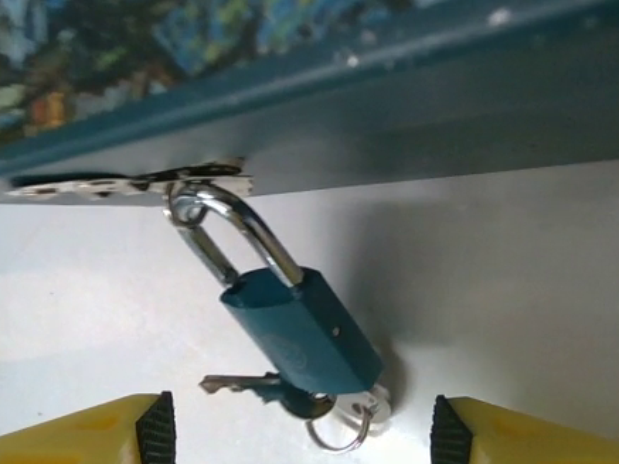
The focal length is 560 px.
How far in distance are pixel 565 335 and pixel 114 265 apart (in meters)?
0.143

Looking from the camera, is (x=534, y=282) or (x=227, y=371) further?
(x=227, y=371)

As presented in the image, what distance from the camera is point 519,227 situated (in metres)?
0.099

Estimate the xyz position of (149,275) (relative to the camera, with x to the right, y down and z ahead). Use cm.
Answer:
(-5.0, 1.3, 17.3)

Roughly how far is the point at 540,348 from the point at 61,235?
0.178 m

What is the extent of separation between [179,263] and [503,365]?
0.097 meters

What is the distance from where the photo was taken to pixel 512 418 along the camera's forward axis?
0.268 ft

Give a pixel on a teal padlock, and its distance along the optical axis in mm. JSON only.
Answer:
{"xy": [302, 330], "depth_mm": 97}

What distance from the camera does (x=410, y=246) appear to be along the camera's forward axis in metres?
0.113

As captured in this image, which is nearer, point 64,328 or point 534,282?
point 534,282

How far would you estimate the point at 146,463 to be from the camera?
0.080 m

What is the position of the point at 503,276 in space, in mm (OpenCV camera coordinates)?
(35, 8, 101)

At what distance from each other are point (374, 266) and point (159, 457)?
0.057 meters

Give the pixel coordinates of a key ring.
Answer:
(342, 422)

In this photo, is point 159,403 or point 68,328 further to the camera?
point 68,328

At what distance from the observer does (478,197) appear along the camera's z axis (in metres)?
0.104

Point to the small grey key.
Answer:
(254,382)

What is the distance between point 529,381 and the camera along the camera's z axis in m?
0.098

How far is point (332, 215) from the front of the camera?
126 mm

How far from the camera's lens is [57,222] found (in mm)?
213
